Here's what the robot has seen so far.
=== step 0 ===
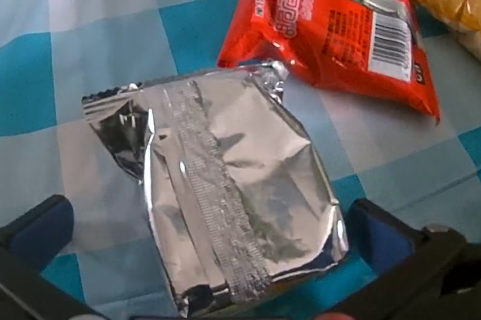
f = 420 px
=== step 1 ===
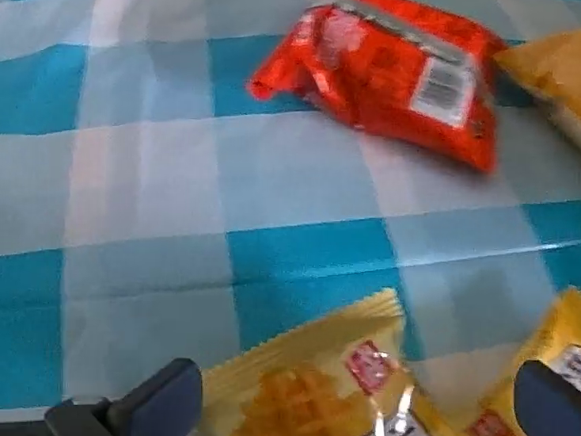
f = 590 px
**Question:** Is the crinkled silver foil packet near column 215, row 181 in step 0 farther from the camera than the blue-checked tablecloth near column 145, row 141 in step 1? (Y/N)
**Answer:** N.

